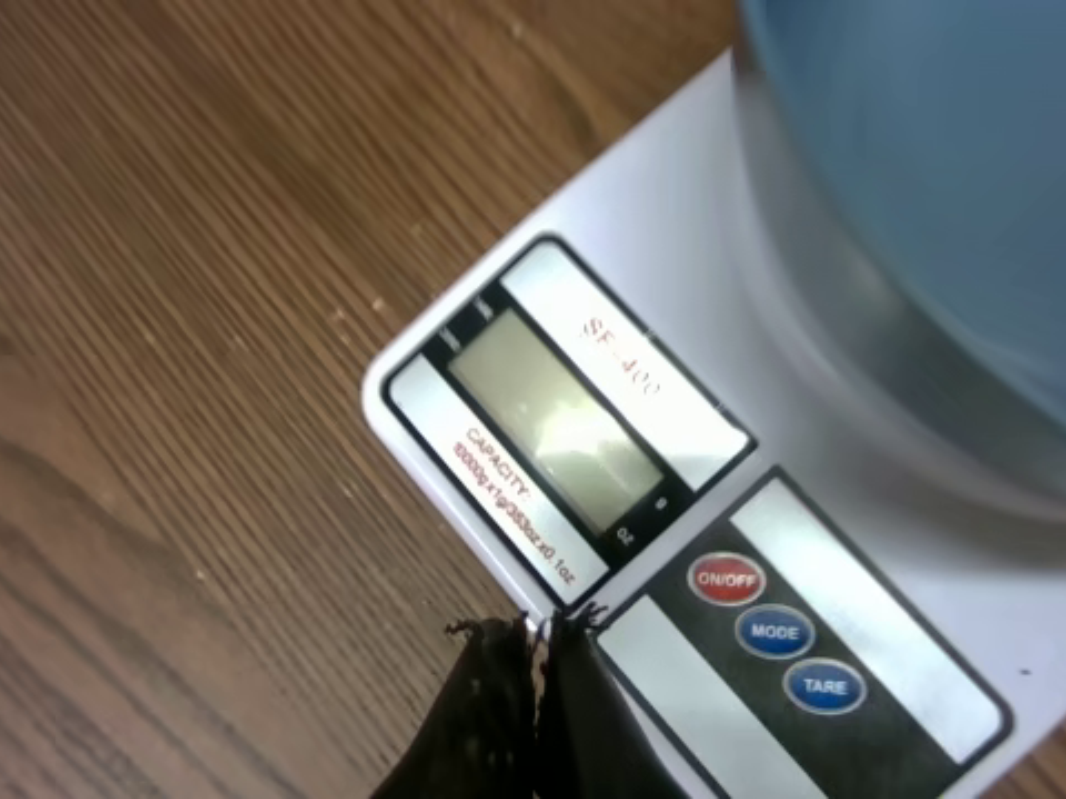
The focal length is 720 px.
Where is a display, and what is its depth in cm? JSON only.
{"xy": [556, 420], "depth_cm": 16.1}
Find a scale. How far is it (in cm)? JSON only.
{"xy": [867, 631], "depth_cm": 14.6}
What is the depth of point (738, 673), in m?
0.149
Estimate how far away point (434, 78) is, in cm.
20.0
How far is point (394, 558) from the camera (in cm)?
17.4
